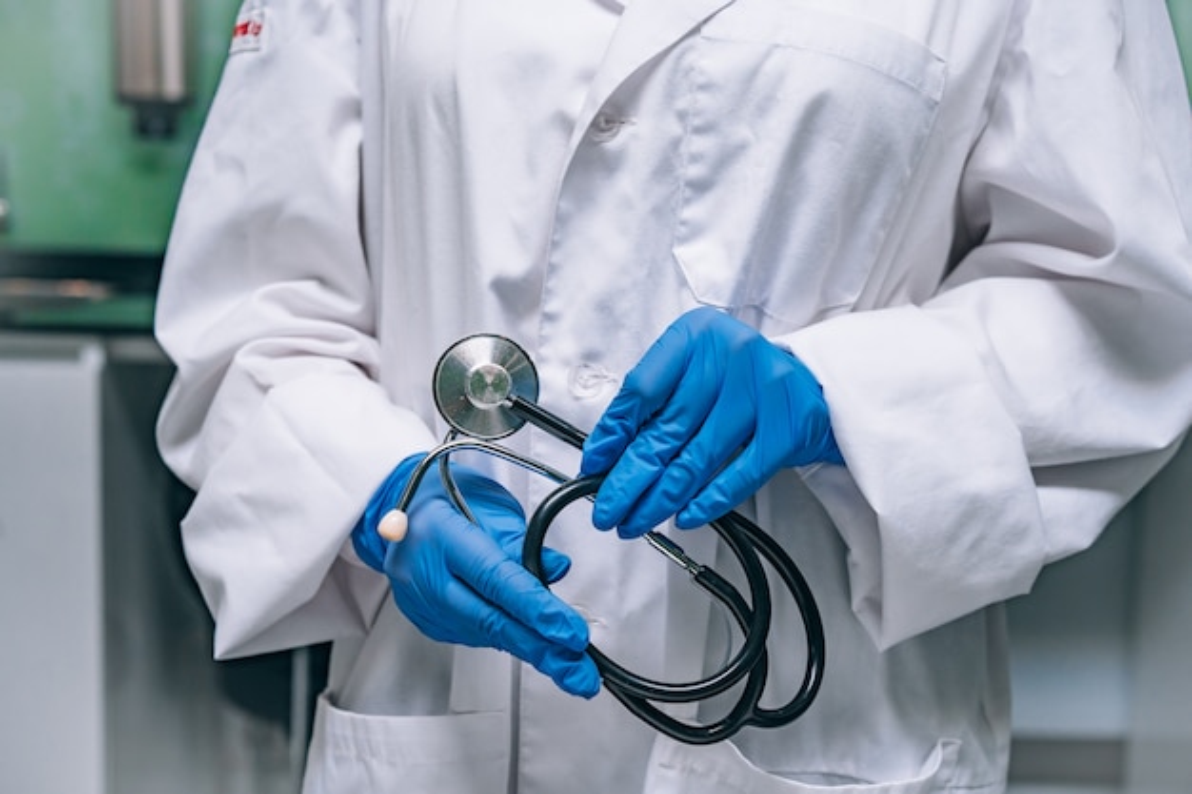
Prompt: How wide does the metal diaphragm measure?
a: 45 mm
b: 22 mm
c: 10 mm
d: 95 mm
Response: a

Prompt: Could you tell me whether the blue latex glove @ (703, 425) would fit into a gap 66 mm wide?
a: Yes
b: No
Response: b

Prompt: Measure the straight-line distance from the metal diaphragm @ (484, 385) to the blue latex glove @ (703, 425).
a: 52 mm
b: 107 mm
Response: b

